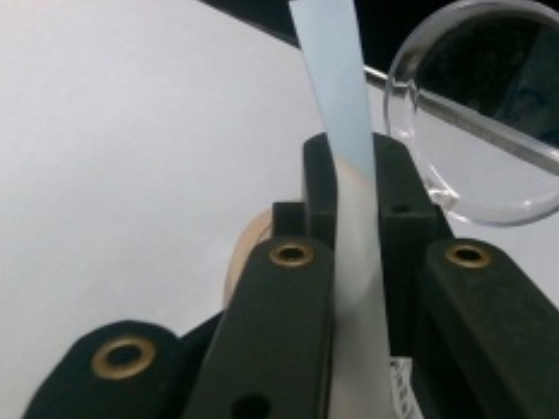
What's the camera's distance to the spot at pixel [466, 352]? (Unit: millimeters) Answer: Roughly 63 millimeters.
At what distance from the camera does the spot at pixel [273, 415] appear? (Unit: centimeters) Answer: Roughly 5.2 centimeters.
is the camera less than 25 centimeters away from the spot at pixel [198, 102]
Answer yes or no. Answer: No.
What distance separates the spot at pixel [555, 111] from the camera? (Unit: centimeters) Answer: Roughly 16.8 centimeters.
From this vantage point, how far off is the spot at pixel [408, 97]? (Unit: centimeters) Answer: Roughly 19.4 centimeters.
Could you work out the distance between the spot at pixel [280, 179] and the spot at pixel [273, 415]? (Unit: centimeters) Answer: Roughly 29.5 centimeters.
